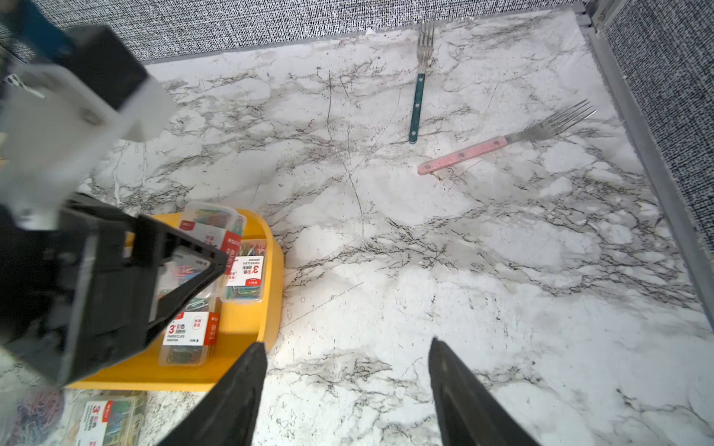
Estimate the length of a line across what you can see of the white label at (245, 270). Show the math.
Actual span: about 3.2 cm
Opposite edges: (245, 256), (245, 285)
Span in pixels = 285 - 256 = 29 px
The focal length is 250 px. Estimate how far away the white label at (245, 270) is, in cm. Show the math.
Depth = focal length * actual span / span in pixels = 250 * 3.2 / 29 = 27.6 cm
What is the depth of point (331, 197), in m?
0.348
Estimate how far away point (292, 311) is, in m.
0.299
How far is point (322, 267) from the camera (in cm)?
31.4
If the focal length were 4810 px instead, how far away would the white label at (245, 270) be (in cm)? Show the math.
Depth = focal length * actual span / span in pixels = 4810 * 3.2 / 29 = 530.8 cm
